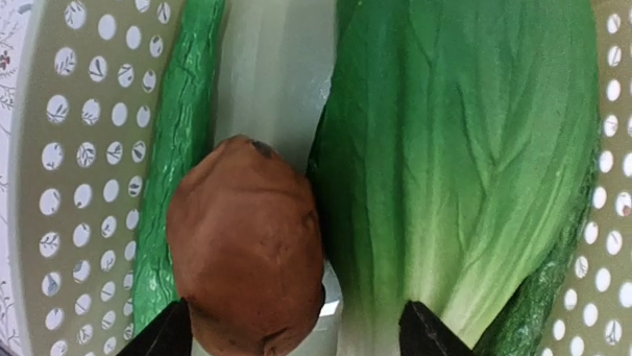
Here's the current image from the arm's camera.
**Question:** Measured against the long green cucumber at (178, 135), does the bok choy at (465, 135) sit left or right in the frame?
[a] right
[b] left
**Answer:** a

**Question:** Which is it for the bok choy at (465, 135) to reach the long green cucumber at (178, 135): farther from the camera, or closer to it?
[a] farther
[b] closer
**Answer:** a

